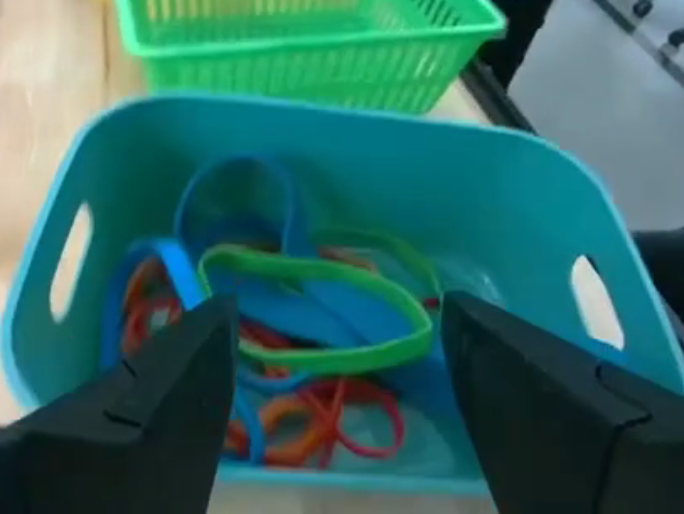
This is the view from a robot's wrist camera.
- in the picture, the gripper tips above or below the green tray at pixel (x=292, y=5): Below
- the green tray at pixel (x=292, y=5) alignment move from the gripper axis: 12 mm to the left / 62 mm up
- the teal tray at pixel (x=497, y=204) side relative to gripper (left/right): Right
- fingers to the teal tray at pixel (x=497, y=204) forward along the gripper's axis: 77 mm
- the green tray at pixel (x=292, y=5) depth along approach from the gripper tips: 221 mm
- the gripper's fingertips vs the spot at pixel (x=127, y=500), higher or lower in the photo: Higher
